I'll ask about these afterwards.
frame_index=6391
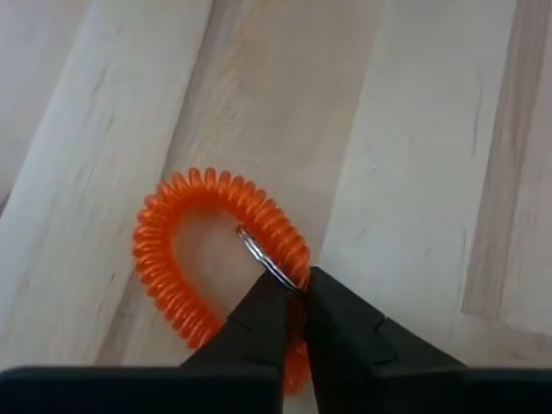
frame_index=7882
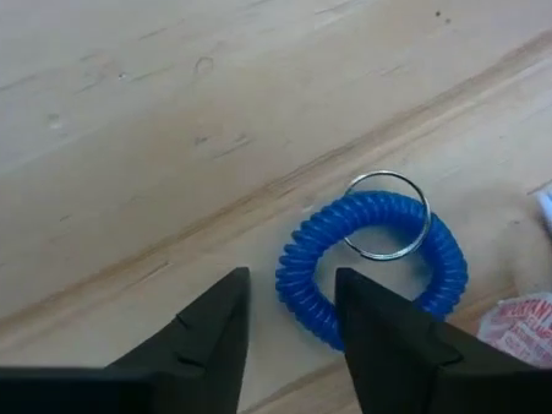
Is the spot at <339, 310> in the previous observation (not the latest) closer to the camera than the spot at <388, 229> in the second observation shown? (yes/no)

yes

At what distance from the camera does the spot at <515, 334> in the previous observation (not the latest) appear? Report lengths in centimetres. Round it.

11 centimetres

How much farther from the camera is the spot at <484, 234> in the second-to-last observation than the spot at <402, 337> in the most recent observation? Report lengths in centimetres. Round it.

4 centimetres

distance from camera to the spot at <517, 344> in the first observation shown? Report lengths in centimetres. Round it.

11 centimetres

